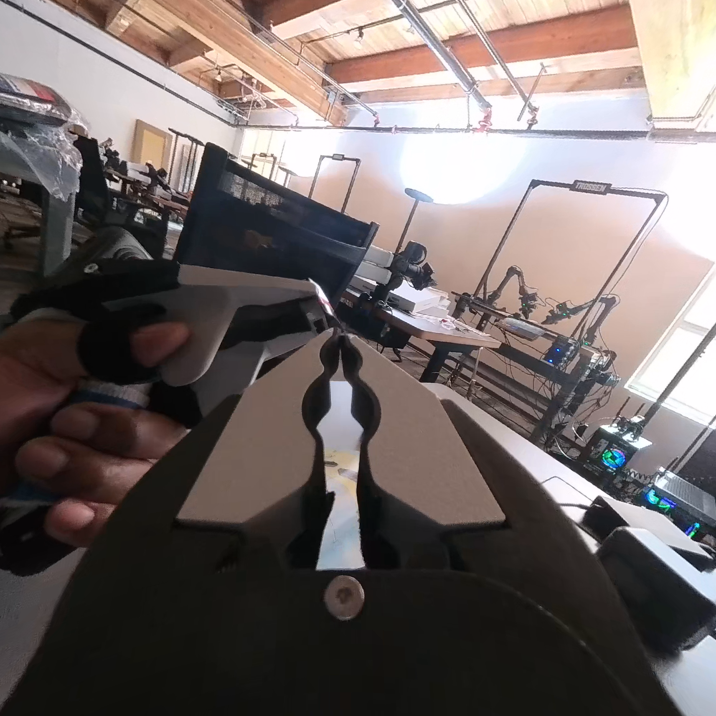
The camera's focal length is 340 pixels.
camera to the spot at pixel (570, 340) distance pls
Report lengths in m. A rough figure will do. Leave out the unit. 2.38
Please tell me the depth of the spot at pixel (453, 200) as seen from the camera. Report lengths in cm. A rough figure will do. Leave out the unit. 443
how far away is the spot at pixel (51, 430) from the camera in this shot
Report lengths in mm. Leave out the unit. 130
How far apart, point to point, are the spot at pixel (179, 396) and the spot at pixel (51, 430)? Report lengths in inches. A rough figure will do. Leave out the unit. 2
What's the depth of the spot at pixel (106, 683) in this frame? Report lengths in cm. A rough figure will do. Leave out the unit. 4
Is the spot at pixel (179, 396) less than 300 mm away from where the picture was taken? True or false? True
